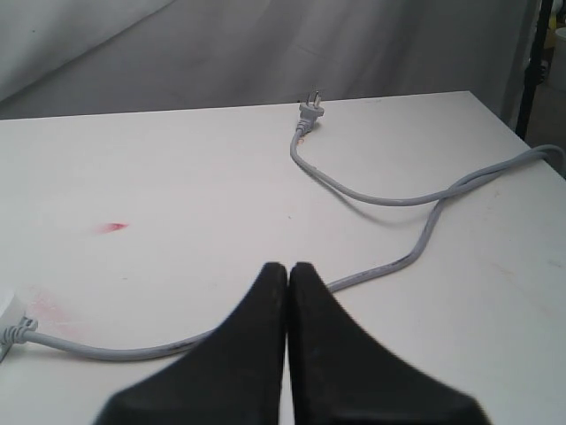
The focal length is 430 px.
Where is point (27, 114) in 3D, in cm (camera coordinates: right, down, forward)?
(-54.7, -17.5, 94.5)

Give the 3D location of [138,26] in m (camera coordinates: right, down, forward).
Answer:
(-0.284, -0.335, 0.865)

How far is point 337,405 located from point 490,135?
584mm

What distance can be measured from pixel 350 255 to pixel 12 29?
2.701ft

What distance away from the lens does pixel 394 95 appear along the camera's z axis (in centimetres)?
98.7

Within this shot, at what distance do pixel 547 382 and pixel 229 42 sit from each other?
2.623 feet

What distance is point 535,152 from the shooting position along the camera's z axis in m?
0.500

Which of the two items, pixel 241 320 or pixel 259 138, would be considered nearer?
pixel 241 320

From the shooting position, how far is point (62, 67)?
89.6 cm

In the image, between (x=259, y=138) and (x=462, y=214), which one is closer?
(x=462, y=214)

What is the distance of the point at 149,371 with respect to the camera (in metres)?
0.306

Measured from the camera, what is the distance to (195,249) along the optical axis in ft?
1.335

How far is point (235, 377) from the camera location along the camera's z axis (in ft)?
0.204

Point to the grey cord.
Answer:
(382, 270)

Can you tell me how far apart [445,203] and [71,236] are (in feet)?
1.233

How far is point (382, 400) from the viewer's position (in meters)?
0.055

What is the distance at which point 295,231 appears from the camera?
42.2 cm
